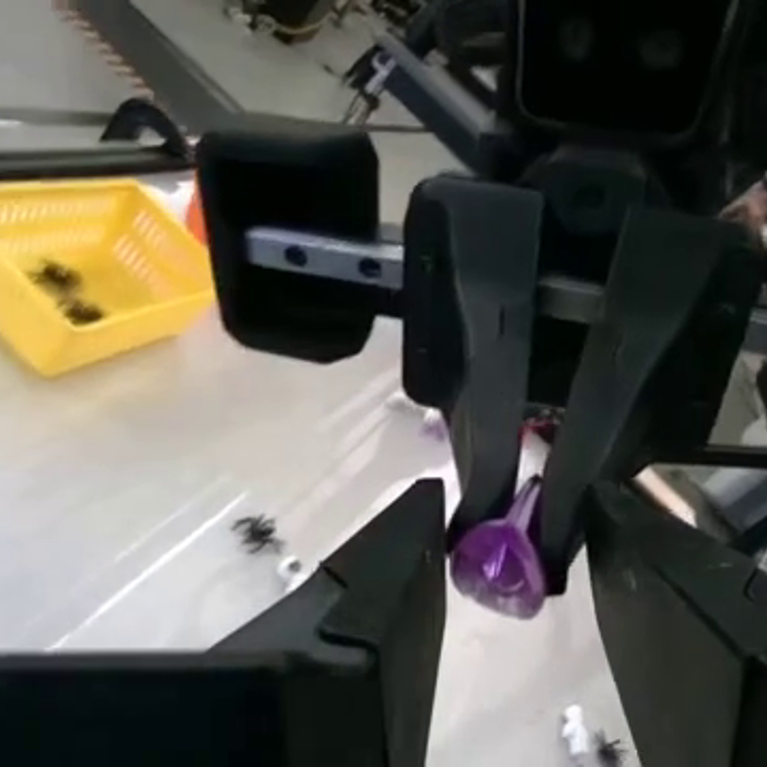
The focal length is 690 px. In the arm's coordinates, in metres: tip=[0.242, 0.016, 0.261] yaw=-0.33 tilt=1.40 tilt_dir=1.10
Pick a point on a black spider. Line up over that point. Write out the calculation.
Black spider: at (252, 525)
Spot straight below the gripper: (519, 510)
Gap right in the image ≈ 0.041 m (measured parallel to the ground, though from here the point appears left of the landing spot)
Gap up in the image ≈ 0.235 m (measured parallel to the ground, though from here the point appears below the landing spot)
Image right, in the arm's axes = (cos(yaw), sin(yaw)) = (cos(-0.33), sin(-0.33)) = (0.946, -0.324)
Image up, in the arm's axes = (-sin(yaw), cos(yaw)) = (0.324, 0.946)
Move = gap right × image right + gap up × image up = 0.041 × (0.946, -0.324) + 0.235 × (0.324, 0.946) = (0.115, 0.209) m
New position = tip + move = (0.242, 0.016) + (0.115, 0.209) = (0.357, 0.225) m
Length of the move = √(0.115² + 0.209²) = 0.239 m
Lined up already (within 0.02 m)? 0.239 ≥ 0.02, so no
